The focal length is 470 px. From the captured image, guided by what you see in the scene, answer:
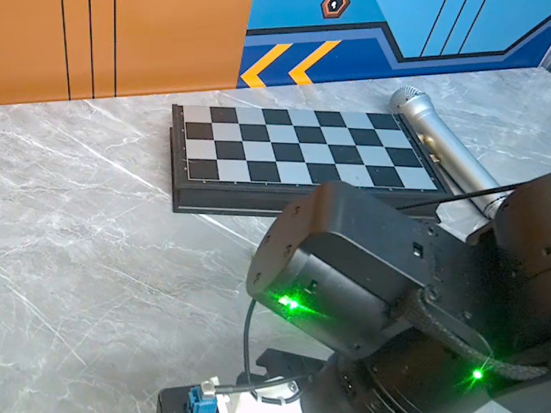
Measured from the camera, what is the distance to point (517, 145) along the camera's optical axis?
2.603 feet

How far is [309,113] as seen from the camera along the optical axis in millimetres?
678

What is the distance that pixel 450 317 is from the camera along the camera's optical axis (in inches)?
8.99

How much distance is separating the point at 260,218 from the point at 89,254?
206 millimetres

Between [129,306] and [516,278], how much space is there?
327 millimetres

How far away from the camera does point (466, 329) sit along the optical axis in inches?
9.06

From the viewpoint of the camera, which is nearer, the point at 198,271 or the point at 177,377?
the point at 177,377

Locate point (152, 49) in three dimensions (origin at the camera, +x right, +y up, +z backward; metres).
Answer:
(-0.186, 0.224, -0.685)

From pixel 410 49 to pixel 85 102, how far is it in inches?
21.80

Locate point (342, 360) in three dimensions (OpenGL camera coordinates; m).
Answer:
(0.032, -0.080, -0.284)

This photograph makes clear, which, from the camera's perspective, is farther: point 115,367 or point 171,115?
point 171,115

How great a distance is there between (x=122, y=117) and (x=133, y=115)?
1.6 cm

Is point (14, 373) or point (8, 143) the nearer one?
point (14, 373)

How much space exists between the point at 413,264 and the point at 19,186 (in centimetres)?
46.4

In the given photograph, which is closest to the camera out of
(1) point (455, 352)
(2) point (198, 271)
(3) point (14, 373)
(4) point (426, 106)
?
(1) point (455, 352)

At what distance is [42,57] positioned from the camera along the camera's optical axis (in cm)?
61.8

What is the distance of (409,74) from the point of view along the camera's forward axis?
92.6 centimetres

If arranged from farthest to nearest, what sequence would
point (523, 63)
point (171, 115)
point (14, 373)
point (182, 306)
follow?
point (523, 63) > point (171, 115) > point (182, 306) > point (14, 373)

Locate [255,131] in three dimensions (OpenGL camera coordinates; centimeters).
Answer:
(-3.2, 9.0, -62.4)

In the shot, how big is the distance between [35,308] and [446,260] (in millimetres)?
355

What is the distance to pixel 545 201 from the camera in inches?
9.38

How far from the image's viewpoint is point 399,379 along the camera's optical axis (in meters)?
0.261

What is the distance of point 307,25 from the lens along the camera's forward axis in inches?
30.50
